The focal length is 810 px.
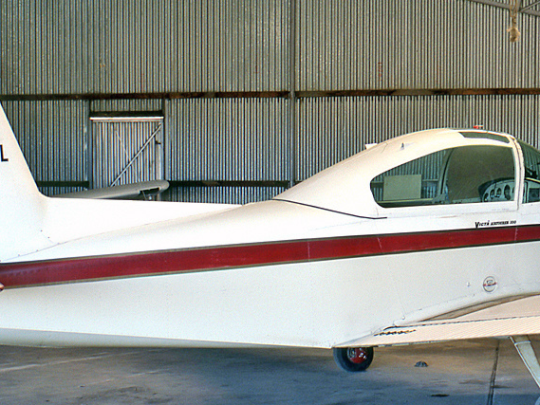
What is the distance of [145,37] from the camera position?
54.4 feet

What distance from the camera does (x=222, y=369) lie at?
27.1 ft

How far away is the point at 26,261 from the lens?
18.5ft

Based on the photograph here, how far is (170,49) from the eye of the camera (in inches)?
651

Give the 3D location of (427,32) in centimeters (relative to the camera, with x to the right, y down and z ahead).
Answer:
(305, -328, 1606)

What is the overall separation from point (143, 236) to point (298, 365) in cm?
321

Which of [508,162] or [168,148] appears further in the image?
[168,148]

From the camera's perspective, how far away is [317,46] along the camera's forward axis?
53.4ft

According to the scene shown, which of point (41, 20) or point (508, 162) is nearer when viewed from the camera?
point (508, 162)

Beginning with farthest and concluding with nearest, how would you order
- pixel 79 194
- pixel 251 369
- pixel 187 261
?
pixel 79 194
pixel 251 369
pixel 187 261

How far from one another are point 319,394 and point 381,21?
34.9ft

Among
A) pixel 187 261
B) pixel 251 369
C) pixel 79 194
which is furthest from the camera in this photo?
pixel 79 194

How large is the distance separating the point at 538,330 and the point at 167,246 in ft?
8.52

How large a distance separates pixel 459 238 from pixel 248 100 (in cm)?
1048

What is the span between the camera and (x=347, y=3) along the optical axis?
16239 millimetres

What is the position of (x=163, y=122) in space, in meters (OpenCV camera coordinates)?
(-2.15, -1.61, 16.55)

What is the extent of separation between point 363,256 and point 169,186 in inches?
405

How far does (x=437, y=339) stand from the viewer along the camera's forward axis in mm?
5774

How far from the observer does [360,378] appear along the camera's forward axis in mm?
7687

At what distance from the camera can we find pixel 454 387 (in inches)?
287

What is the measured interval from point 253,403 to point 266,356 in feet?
7.37

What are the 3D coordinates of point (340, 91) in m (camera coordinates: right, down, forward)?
(1.38, -2.18, 16.20)

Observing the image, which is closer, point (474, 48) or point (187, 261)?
point (187, 261)
